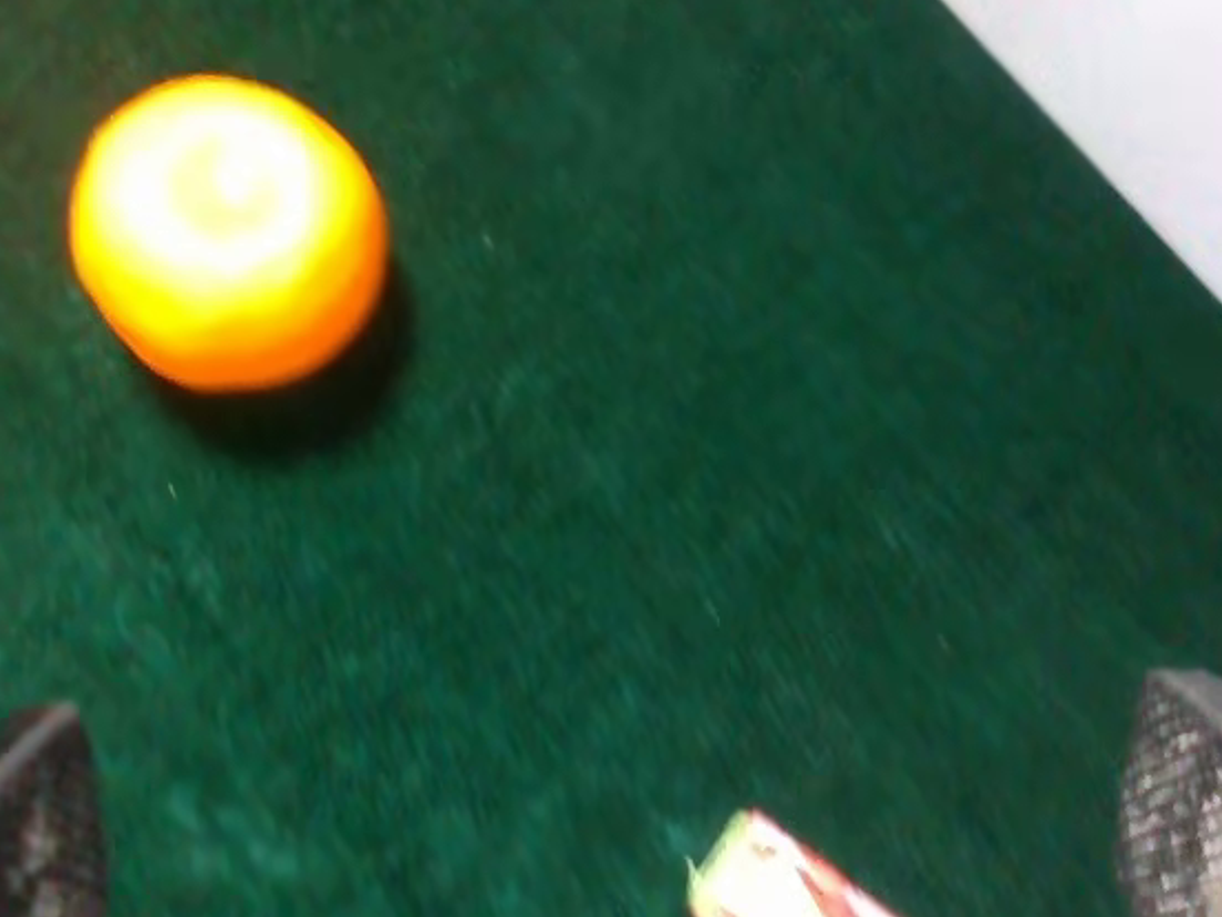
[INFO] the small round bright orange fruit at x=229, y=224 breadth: 8 centimetres
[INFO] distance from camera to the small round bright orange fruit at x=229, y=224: 32 centimetres
